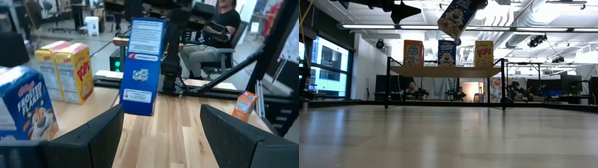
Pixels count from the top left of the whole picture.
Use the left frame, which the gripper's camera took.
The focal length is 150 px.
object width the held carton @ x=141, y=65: 4 cm
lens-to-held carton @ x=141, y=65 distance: 18 cm
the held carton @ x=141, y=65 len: 12 cm
